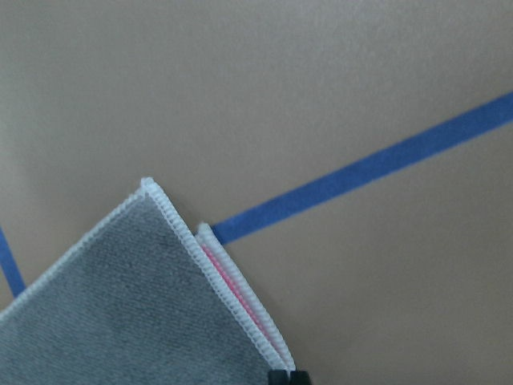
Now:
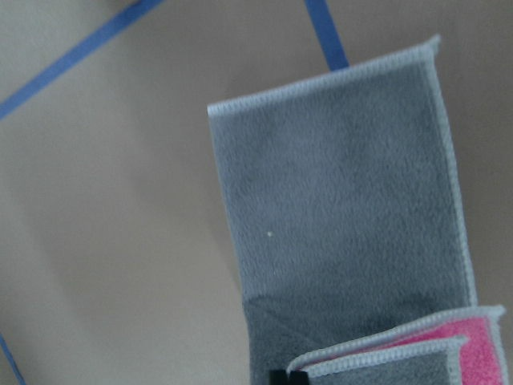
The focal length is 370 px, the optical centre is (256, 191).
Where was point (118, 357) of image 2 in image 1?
out of view
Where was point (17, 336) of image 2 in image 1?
out of view
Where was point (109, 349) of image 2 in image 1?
out of view
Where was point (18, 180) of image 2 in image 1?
out of view
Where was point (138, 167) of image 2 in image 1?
out of view
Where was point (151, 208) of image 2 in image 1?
out of view
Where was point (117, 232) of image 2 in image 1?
out of view
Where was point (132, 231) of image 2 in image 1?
out of view
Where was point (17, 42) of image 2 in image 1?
out of view
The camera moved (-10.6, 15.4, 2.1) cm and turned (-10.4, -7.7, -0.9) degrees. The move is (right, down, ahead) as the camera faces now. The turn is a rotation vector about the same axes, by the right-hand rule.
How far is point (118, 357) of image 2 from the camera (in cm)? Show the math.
Same point in image 1: out of view, so can't triangulate
Depth by eye ≈ 31.9 cm
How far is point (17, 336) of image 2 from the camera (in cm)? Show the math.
Same point in image 1: out of view, so can't triangulate
Depth by eye ≈ 36.7 cm
